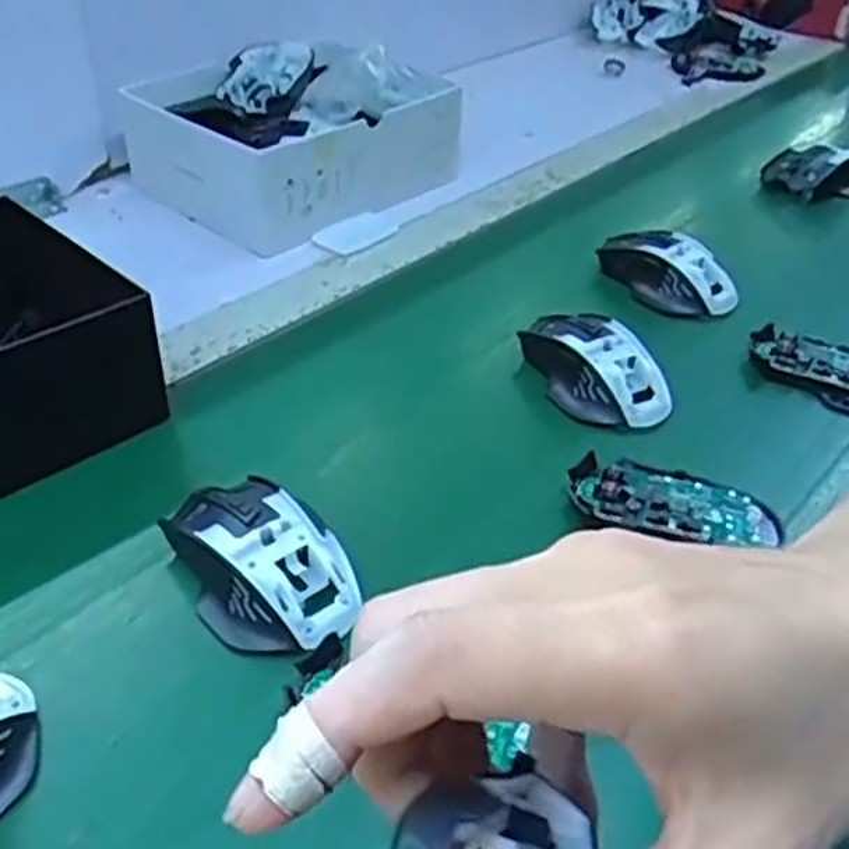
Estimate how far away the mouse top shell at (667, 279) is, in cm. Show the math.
Opposite edges: (621, 233), (725, 316)
Actual span ≈ 10.4 cm
Apparent span = √((725 - 621)² + (316 - 233)²) = 133 px
Focal length ≈ 910 px
Depth = focal length · actual span / apparent span = 910 · 10.4 / 133 = 71.2 cm
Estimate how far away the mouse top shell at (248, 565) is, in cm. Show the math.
Opposite edges: (235, 485), (307, 652)
Actual span ≈ 9.0 cm
Apparent span = √((307 - 235)² + (652 - 485)²) = 182 px
Depth = focal length · actual span / apparent span = 910 · 9.0 / 182 = 45.0 cm
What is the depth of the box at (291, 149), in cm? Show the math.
Opposite edges: (142, 190), (456, 86)
Actual span ≈ 30.4 cm
Apparent span = √((456 - 142)² + (190 - 86)²) = 331 px
Depth = focal length · actual span / apparent span = 910 · 30.4 / 331 = 83.6 cm
